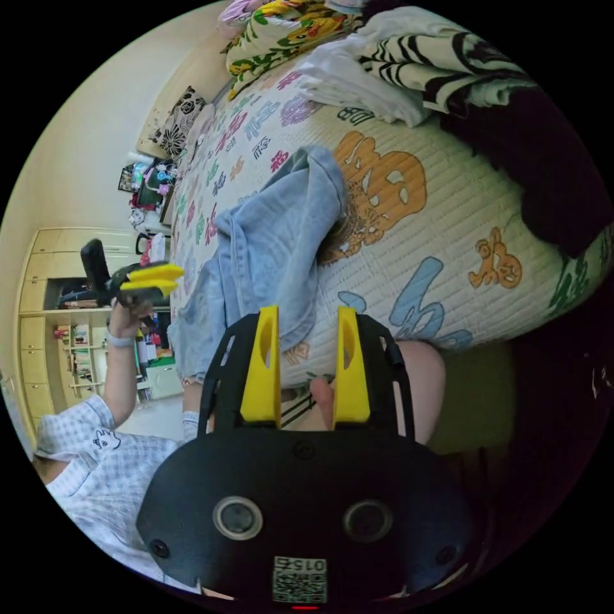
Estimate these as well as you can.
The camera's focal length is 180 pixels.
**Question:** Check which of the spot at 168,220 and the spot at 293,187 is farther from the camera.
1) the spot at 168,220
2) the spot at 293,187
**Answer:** 1) the spot at 168,220

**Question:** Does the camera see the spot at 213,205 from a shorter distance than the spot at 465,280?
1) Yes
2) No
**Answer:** 2) No

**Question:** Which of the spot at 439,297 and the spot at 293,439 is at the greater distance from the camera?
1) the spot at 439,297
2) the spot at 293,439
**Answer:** 1) the spot at 439,297

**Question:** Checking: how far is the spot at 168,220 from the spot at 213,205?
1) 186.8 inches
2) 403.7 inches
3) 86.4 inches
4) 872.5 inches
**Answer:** 3) 86.4 inches

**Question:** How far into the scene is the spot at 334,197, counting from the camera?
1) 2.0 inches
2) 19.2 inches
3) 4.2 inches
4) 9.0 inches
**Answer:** 4) 9.0 inches

